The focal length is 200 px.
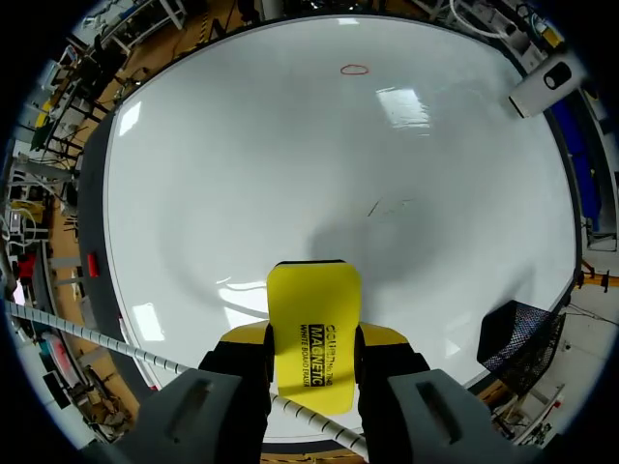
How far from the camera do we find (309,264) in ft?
0.32

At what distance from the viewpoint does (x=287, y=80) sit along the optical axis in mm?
173

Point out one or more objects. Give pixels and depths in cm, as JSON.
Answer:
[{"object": "eraser", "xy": [312, 324], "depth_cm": 9.2}]

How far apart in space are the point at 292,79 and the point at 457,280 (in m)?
0.27

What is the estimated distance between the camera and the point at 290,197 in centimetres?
17.0

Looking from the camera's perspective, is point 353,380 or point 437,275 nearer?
point 353,380

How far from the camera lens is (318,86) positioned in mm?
171

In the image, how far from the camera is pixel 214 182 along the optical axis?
17.3cm

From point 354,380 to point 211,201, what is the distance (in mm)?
182

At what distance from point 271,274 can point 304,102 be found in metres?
0.17

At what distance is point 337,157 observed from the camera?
0.558 ft

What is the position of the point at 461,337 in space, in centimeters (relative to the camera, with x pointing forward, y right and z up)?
(16.5, 16.7, -11.5)

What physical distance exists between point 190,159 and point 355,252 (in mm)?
190

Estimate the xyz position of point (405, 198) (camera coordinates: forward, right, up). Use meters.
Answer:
(0.168, 0.082, 0.034)

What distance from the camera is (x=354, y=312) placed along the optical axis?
0.305ft

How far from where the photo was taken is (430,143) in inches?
6.60

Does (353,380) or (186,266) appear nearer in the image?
(353,380)
